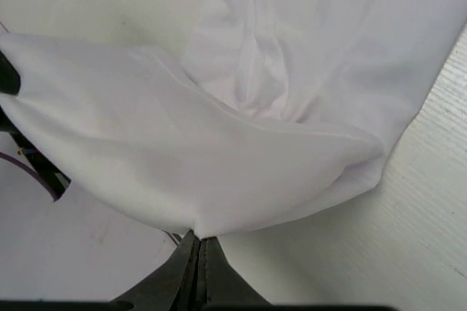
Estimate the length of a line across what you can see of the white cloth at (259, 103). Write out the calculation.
Actual size ~ 29.3 cm
Edge pixels: (0, 103), (422, 103)
Size in pixels = 422 - 0 = 422 px
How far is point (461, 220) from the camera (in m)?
0.248
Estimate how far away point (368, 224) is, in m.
0.282
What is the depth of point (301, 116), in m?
0.299
